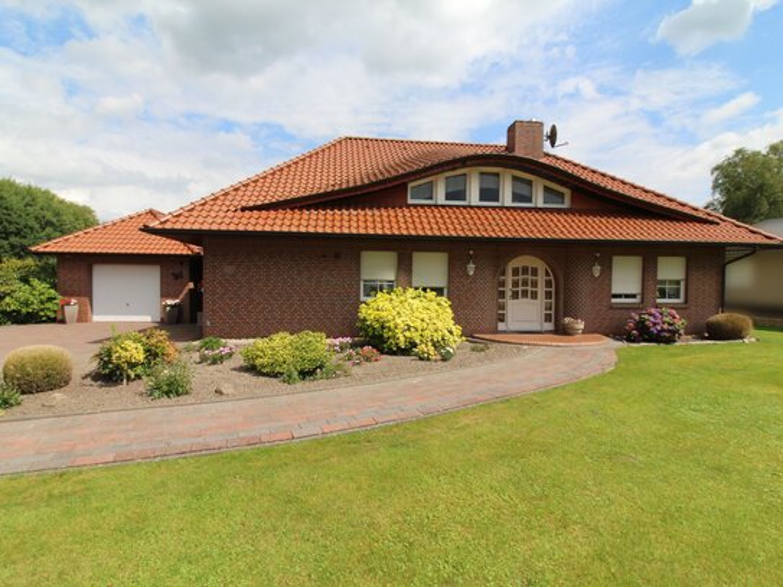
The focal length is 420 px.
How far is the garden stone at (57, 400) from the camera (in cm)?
666.8
